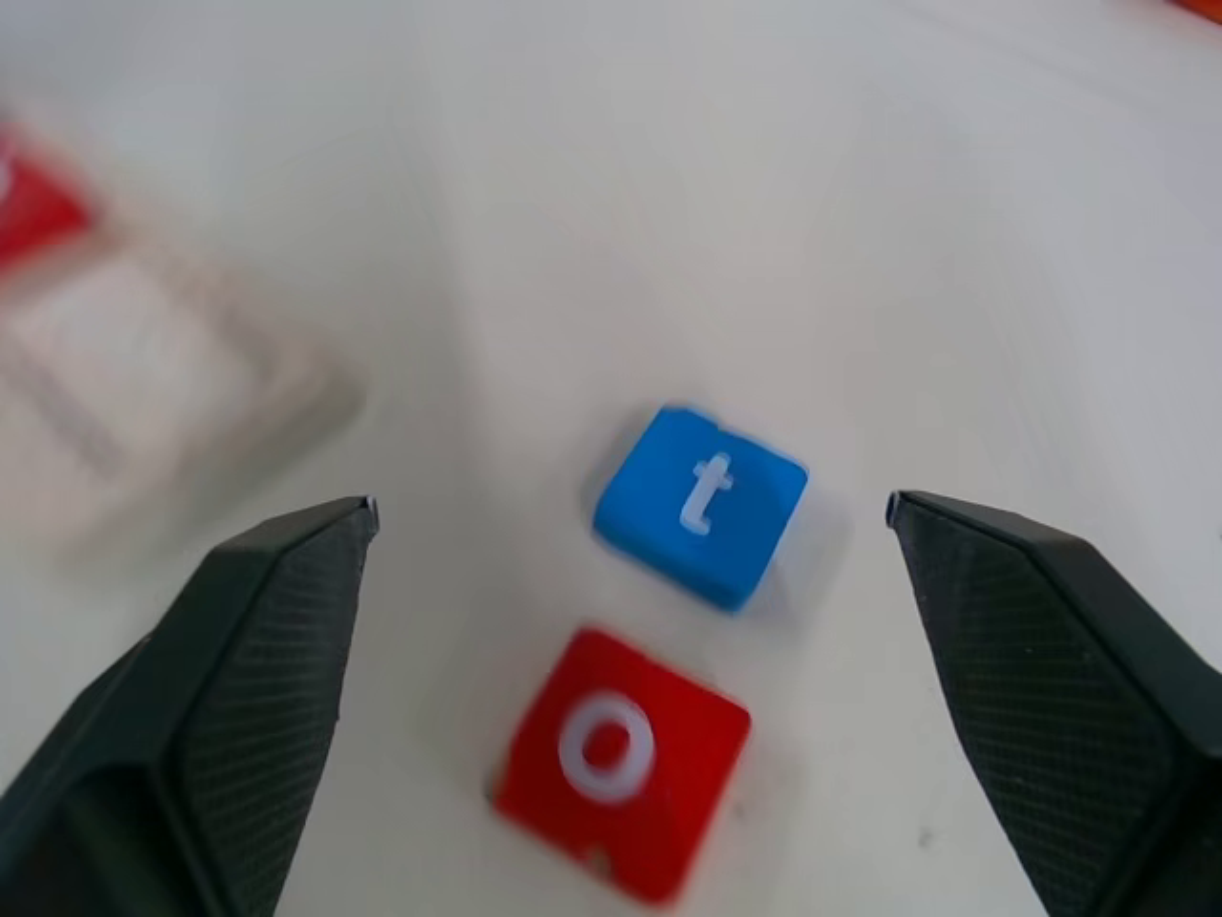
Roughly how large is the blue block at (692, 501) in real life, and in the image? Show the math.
Real size ≈ 3.1 cm
Edges: (623, 466), (776, 544)
Size in the image = √((776 - 623)² + (544 - 466)²) = 172 px
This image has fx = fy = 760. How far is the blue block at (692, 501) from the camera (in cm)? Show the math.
Distance from the camera = focal length · real size / size in the image = 760 · 3.1 / 172 = 13.7 cm
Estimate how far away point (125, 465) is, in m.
0.136
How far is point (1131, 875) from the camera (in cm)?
6.1
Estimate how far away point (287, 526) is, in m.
0.087
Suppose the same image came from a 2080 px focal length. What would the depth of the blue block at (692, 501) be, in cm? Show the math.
Distance from the camera = focal length · real size / size in the image = 2080 · 3.1 / 172 = 37.5 cm
